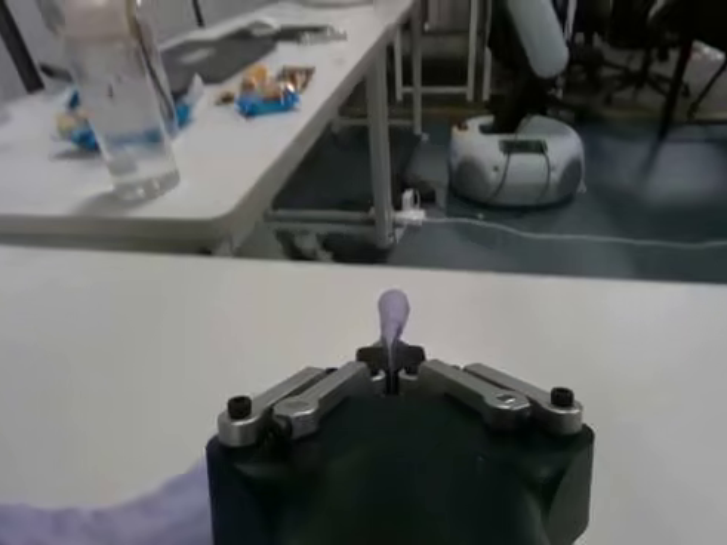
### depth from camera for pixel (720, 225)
roughly 1.83 m

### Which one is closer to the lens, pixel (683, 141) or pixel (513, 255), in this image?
pixel (513, 255)

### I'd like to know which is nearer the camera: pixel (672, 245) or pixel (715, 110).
pixel (672, 245)

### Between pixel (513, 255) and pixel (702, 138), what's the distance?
roughly 1.64 m

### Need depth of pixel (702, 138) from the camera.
roughly 2.54 m

